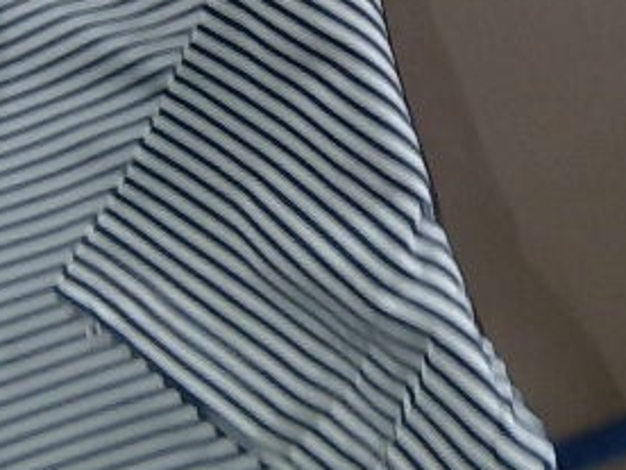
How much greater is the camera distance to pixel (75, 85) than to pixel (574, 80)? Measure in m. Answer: Pixel (75, 85) is farther by 0.069 m.
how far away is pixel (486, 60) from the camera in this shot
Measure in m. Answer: Somewhere near 0.297 m.
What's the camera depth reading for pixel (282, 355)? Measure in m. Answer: About 0.319 m.
